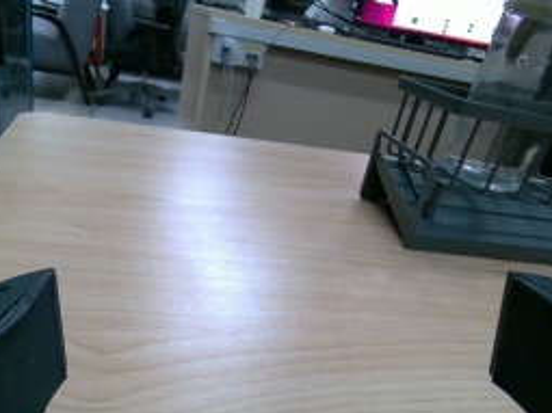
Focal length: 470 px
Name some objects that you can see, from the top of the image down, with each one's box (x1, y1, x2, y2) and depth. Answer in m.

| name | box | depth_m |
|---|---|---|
| office chair | [32, 0, 102, 106] | 2.818 |
| office chair | [104, 0, 188, 119] | 3.069 |
| white power socket | [212, 37, 266, 69] | 1.510 |

